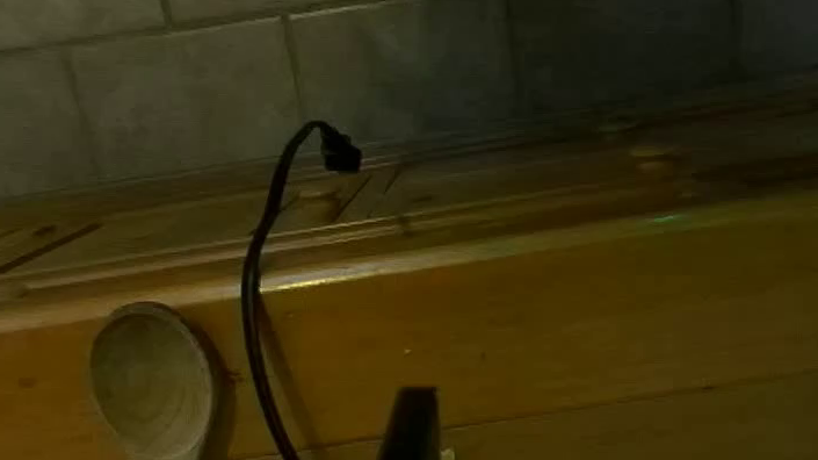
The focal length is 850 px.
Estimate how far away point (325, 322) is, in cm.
38.9
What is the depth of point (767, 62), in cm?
75.3
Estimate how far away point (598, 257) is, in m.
0.385
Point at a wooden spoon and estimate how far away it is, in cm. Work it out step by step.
Position in the image: (152, 368)
Opposite edges: (112, 312), (202, 456)
Apparent size = √((202 - 112)² + (456 - 312)²) = 170 px
Physical size ≈ 7.7 cm
Distance = focal length · physical size / apparent size = 850 · 7.7 / 170 = 38.5 cm
